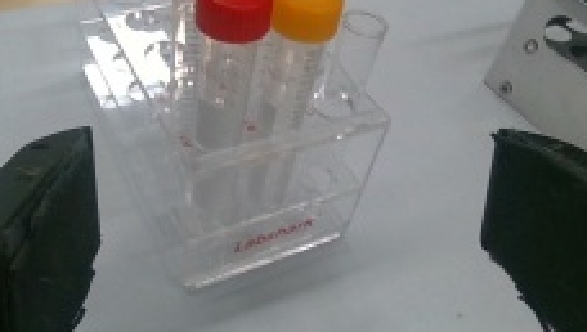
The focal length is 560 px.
Q1. Can you estimate how far the rack @ [256, 194] is from the surface at [251, 307]? Measure in cm. Number only.
A1. 5.2

Q2. Can you estimate how far the surface at [163, 32] is from the surface at [106, 147]? Measure in cm. Number only.
A2. 7.6

Q3. Can you estimate how far the surface at [274, 9] is from the surface at [232, 209]? Measure in cm. Number only.
A3. 7.5

Q4. Can you estimate how far the surface at [281, 135] is from the surface at [222, 328]? Measure in cm. Number only.
A4. 8.1

